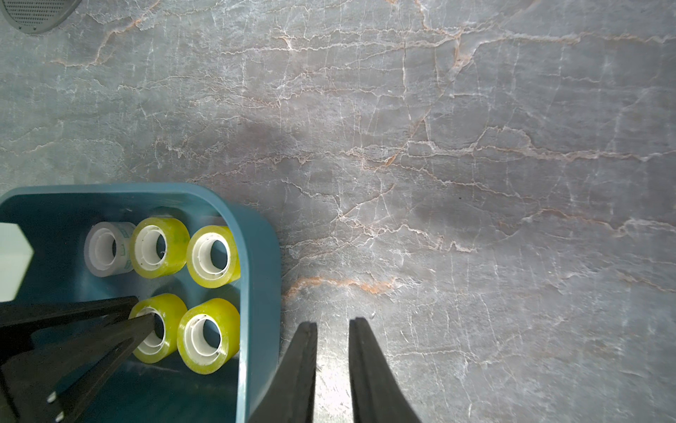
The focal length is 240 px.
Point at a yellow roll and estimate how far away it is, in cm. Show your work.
Pixel: (212, 276)
Opposite edges: (203, 227), (220, 286)
Size in the image = sqrt((220 - 203)^2 + (286 - 227)^2) = 61 px
Physical size: about 4.6 cm
Distance = focal length * physical size / size in the image = 240 * 4.6 / 61 = 18.1 cm
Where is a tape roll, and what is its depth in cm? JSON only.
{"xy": [202, 357], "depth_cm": 18.7}
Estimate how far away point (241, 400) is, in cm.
12.4
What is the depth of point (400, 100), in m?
0.177
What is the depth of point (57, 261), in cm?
23.0
